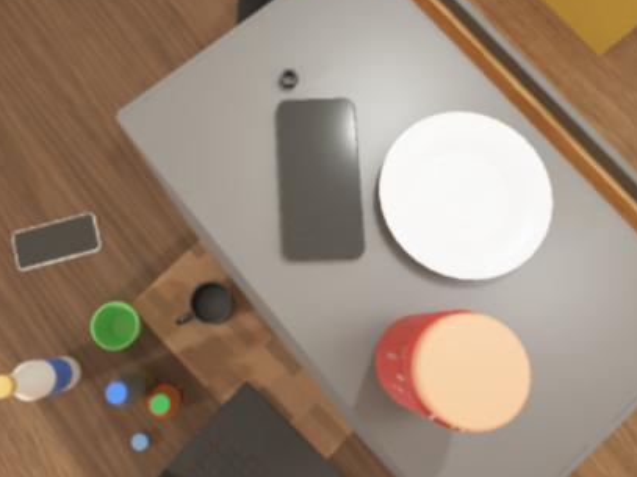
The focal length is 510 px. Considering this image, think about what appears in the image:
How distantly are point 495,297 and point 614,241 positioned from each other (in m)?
0.123

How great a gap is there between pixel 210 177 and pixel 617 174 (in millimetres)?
513

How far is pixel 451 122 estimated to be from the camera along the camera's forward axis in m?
0.474

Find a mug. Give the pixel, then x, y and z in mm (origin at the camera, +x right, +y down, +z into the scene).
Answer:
[208,304], at (-208, 123, 942)

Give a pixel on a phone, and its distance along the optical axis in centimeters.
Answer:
[320,180], 45.5 centimeters

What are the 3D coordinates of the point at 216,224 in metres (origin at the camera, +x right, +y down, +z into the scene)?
(-0.091, -0.013, 0.446)

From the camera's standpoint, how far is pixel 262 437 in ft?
2.965

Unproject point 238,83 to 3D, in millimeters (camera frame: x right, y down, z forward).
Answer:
(-76, -147, 472)

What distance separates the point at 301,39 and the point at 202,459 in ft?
2.388

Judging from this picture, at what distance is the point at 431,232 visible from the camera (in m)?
0.461

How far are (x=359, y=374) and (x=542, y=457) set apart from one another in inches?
6.44

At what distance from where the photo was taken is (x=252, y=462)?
894 millimetres

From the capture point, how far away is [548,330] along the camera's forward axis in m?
0.462

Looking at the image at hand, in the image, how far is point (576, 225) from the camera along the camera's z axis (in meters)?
0.483

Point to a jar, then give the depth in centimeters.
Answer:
[454,368], 33.4 centimeters

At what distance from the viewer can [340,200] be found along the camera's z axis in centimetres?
45.4

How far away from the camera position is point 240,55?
1.567 feet
